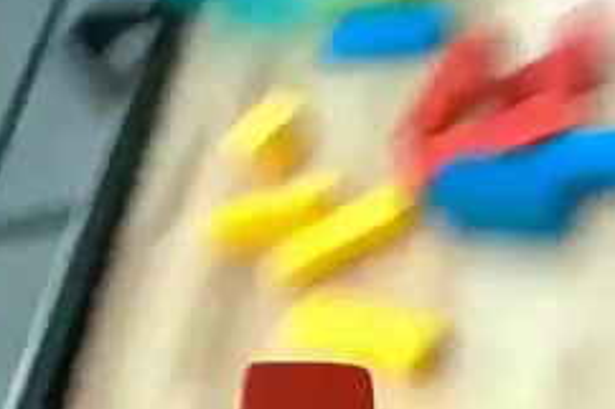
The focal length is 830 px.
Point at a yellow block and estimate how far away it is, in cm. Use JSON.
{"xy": [367, 224], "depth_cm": 42.6}
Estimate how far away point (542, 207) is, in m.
0.365
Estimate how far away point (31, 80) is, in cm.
248.7
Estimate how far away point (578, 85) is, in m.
0.418
